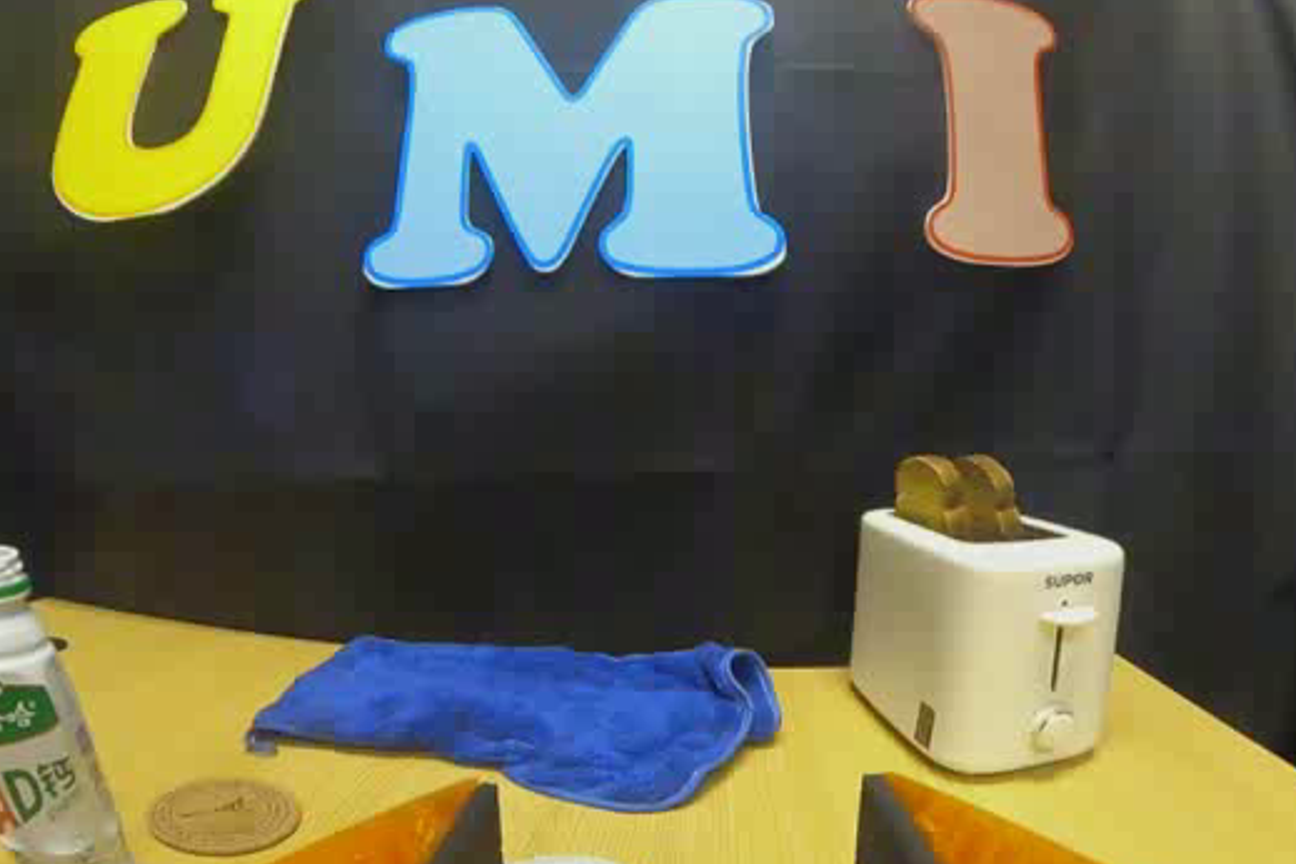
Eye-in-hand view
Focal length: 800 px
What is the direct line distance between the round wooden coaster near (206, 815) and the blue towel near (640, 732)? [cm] 28.0cm.
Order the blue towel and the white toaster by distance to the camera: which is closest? The white toaster.
